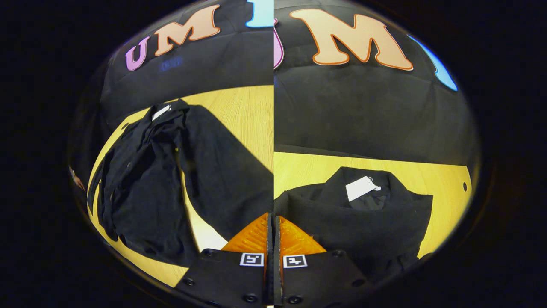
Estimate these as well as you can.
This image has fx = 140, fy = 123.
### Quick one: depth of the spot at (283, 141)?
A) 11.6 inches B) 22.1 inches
B

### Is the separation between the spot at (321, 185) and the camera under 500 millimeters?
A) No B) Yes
B

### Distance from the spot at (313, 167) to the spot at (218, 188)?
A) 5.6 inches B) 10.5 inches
B

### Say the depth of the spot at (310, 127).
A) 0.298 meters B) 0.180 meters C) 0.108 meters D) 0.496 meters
D

